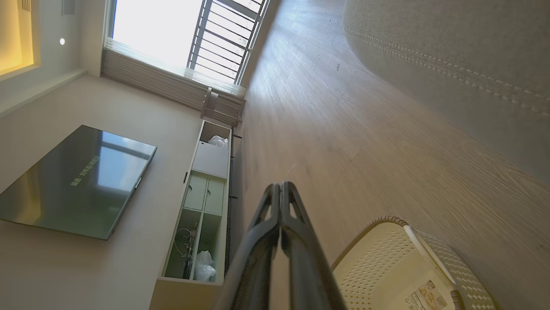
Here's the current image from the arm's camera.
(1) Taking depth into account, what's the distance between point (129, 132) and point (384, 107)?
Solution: 8.4 ft
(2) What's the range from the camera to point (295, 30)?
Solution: 6.2 ft
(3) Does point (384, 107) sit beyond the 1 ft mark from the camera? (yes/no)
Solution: yes
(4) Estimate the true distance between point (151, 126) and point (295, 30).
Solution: 6.2 ft
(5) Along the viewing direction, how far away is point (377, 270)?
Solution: 1.6 ft
